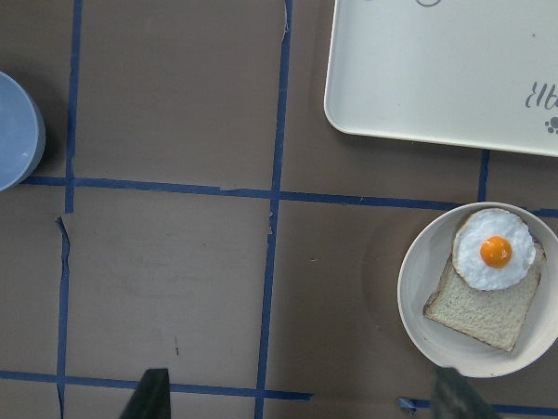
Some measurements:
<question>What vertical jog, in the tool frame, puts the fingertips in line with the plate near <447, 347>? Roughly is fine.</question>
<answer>Down: 12 cm.</answer>
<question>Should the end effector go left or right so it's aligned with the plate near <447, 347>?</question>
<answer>Right.</answer>
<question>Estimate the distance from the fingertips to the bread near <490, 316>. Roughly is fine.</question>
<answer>Approx. 41 cm.</answer>
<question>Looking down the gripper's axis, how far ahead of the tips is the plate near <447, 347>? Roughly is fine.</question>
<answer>Approx. 33 cm.</answer>
